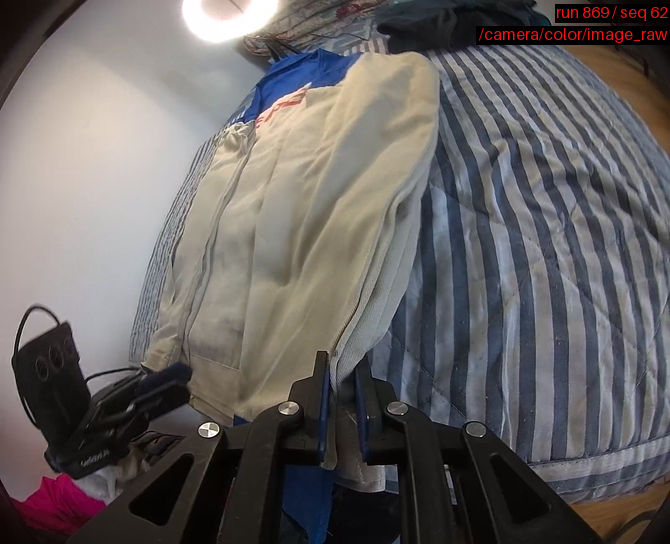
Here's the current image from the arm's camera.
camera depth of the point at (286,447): 65 millimetres
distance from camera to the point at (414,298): 172 millimetres
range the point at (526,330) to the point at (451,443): 105 millimetres
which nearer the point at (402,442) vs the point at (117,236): The point at (402,442)
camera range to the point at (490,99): 185 millimetres
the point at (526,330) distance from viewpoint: 125 millimetres
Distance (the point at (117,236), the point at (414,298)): 753 millimetres
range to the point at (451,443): 63 millimetres
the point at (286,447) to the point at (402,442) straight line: 34 millimetres
